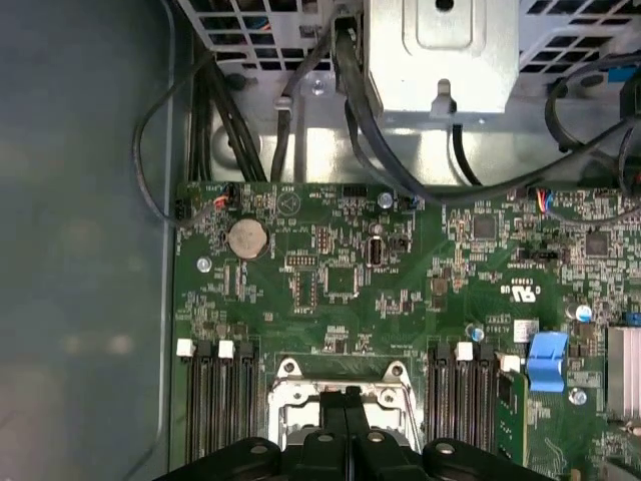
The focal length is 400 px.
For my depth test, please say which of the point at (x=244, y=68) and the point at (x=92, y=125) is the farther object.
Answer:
the point at (x=244, y=68)
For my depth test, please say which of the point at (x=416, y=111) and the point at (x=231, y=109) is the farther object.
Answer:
the point at (x=231, y=109)
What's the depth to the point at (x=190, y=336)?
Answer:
209 mm
